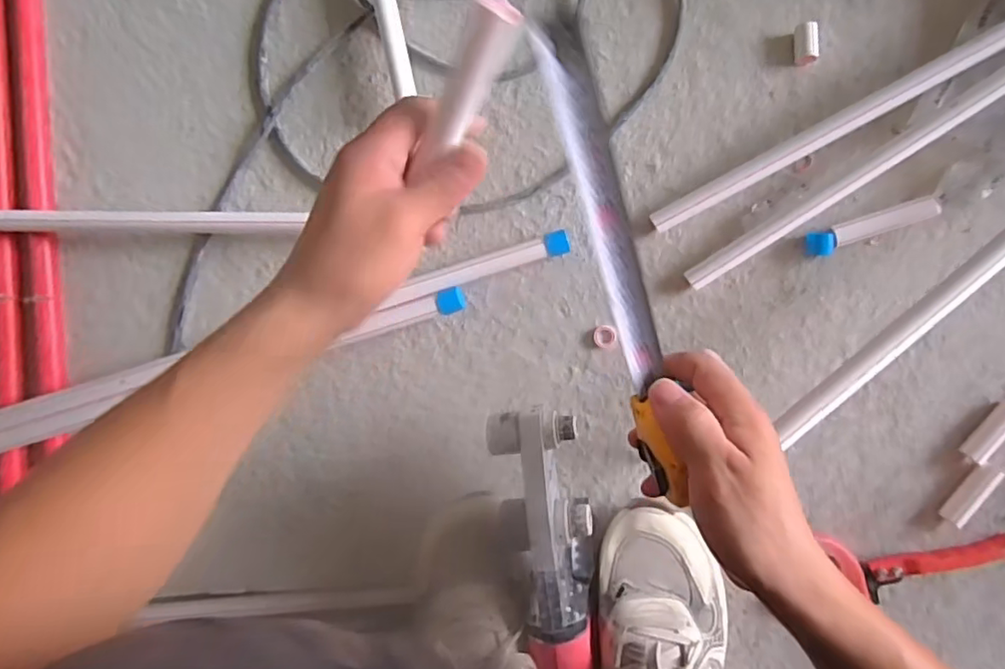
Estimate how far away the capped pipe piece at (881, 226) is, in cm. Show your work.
Endpoints: (803, 249), (942, 206)
Physical size ≈ 13.3 cm
Size in the image = √((942 − 803)² + (249 − 206)²) = 145 px
Focal length ≈ 580 px
Depth = focal length × physical size ÷ size in the image = 580 × 13.3 ÷ 145 = 53.2 cm
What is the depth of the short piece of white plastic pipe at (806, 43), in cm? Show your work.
Endpoints: (806, 21), (806, 66)
Physical size ≈ 4.1 cm
Size in the image = 66 − 21 = 45 px
Depth = focal length × physical size ÷ size in the image = 580 × 4.1 ÷ 45 = 52.8 cm
